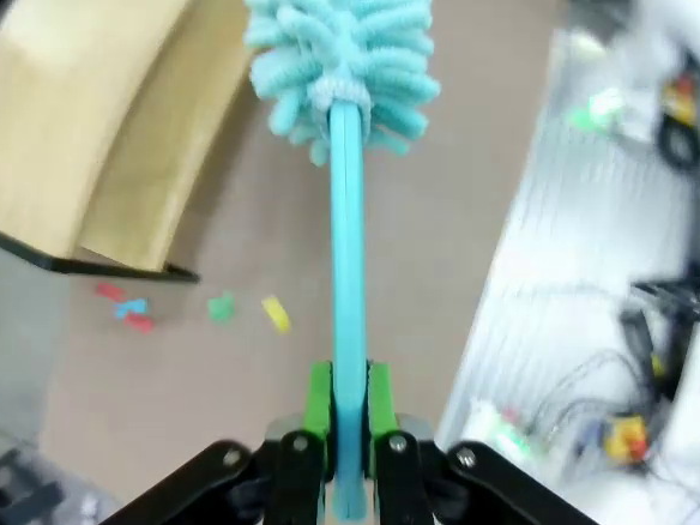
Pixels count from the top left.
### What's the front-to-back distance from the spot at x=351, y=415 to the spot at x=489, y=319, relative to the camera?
63.3 centimeters.

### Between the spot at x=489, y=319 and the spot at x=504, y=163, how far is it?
Estimated: 28.6 centimeters.

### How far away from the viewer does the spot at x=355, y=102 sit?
Estimated at 12.5 centimeters.

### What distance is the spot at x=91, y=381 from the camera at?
Roughly 57.2 centimeters from the viewpoint.

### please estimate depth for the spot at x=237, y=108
The depth is 61.3 centimeters.

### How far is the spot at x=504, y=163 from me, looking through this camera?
62.7 centimeters from the camera.

